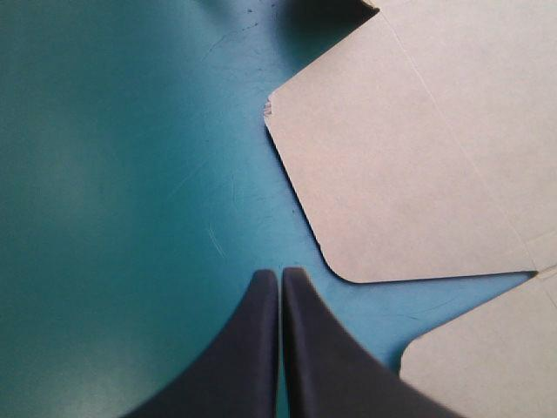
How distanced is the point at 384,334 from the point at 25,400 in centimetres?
17.4

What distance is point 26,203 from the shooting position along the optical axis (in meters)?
0.244

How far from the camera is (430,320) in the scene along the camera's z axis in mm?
211

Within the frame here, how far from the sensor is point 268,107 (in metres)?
0.260

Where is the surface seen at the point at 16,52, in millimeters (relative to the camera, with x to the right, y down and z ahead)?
(-170, -88, 285)

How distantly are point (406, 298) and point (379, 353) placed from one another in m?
0.030

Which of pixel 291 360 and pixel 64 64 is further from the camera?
pixel 64 64

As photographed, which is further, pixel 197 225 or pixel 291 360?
pixel 197 225

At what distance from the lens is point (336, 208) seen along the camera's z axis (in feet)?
0.768

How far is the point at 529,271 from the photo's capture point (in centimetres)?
21.8

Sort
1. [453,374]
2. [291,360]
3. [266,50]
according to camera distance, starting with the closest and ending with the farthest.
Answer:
[291,360]
[453,374]
[266,50]

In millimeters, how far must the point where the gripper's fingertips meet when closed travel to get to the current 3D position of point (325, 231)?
113

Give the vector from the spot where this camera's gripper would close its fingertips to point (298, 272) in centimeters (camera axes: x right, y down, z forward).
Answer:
(0.4, -0.9, -0.7)

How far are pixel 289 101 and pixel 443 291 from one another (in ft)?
0.446

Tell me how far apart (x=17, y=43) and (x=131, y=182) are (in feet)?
0.441

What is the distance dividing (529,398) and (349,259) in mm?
100

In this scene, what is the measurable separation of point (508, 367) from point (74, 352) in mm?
207

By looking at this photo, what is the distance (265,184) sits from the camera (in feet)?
0.792

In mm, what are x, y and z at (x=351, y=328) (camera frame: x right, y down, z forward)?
(37, 69, 212)

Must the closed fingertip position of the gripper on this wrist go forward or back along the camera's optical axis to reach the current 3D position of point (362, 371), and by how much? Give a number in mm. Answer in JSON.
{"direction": "back", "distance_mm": 50}

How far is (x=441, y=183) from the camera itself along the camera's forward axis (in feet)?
0.778

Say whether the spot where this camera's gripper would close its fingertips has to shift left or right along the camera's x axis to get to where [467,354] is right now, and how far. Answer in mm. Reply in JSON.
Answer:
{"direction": "right", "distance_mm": 89}

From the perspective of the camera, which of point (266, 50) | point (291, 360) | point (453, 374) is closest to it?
point (291, 360)

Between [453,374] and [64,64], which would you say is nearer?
[453,374]

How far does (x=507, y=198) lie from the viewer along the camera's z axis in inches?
9.15

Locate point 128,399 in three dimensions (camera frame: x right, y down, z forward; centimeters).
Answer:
(-6.9, 10.0, 20.4)

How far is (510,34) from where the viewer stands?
272 millimetres
